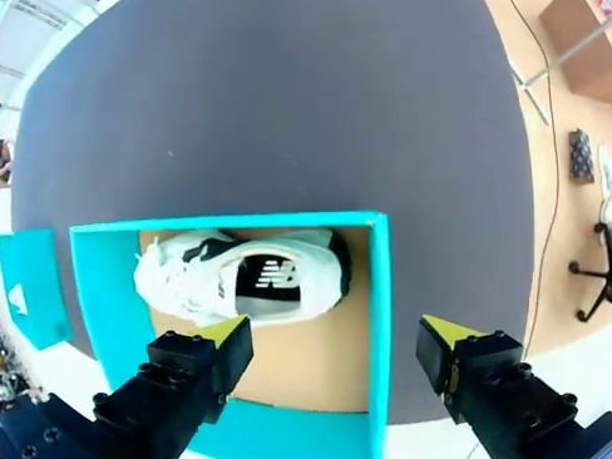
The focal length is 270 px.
Does pixel (213, 147) or pixel (549, 117) sit farther from the camera?

Pixel (549, 117)

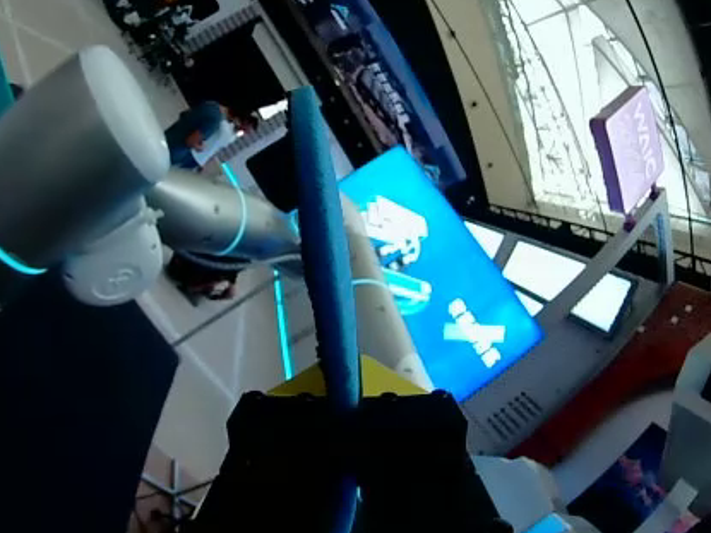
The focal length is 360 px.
Does pixel (499, 323) or pixel (71, 319) sit farther from the camera?

Pixel (499, 323)

